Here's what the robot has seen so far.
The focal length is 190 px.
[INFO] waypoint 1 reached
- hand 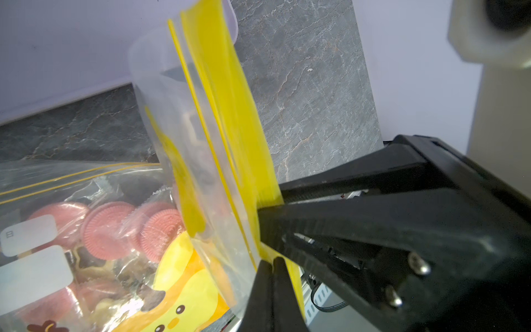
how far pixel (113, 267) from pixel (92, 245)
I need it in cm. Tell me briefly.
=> Pixel (92, 245) lies at a distance from pixel (113, 267) of about 2.3 cm.
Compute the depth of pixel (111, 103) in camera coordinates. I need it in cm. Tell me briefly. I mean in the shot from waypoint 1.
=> Pixel (111, 103) sits 17.7 cm from the camera.
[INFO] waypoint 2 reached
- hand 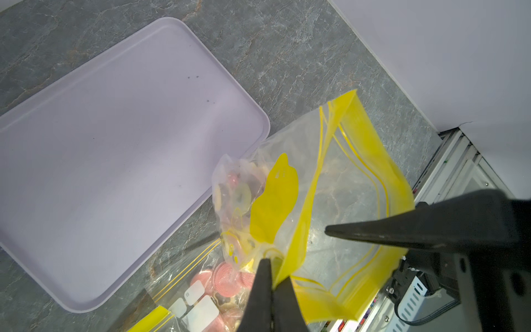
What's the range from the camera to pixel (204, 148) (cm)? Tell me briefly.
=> In camera coordinates, pixel (204, 148) has a depth of 31.7 cm.
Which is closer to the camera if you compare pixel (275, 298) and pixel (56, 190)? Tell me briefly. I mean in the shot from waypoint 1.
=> Checking pixel (275, 298) against pixel (56, 190), the one with less depth is pixel (275, 298).
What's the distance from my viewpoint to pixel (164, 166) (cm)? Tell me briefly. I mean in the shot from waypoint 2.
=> Seen from the camera, pixel (164, 166) lies at a depth of 29.9 cm.
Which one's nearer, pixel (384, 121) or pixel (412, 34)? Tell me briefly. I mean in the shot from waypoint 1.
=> In the depth comparison of pixel (384, 121) and pixel (412, 34), the closer one is pixel (412, 34).
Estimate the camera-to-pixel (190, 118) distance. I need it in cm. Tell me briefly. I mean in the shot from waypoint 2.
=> The camera sees pixel (190, 118) at a depth of 31.9 cm.
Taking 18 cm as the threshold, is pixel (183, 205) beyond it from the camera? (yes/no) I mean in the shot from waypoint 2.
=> yes
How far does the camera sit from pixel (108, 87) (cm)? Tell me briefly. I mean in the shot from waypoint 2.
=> The z-distance from the camera to pixel (108, 87) is 29.7 cm.
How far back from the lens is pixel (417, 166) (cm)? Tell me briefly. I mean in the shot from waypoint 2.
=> The distance between the lens and pixel (417, 166) is 41.8 cm.
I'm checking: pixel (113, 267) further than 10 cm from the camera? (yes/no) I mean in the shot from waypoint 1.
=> yes
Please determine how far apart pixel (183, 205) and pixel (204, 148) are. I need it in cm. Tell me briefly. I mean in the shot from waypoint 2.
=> Between pixel (183, 205) and pixel (204, 148), the distance is 9.3 cm.
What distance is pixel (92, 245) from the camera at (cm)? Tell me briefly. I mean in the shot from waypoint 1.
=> The range from the camera to pixel (92, 245) is 14.8 cm.
